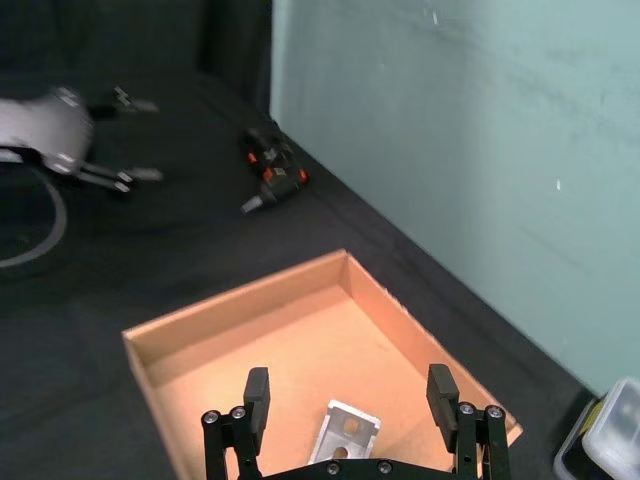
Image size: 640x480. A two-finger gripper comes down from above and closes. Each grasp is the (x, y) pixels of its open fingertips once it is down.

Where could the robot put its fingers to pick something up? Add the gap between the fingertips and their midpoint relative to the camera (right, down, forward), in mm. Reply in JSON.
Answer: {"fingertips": [[241, 160], [309, 166]], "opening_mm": 90, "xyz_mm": [-57, -102, 520]}

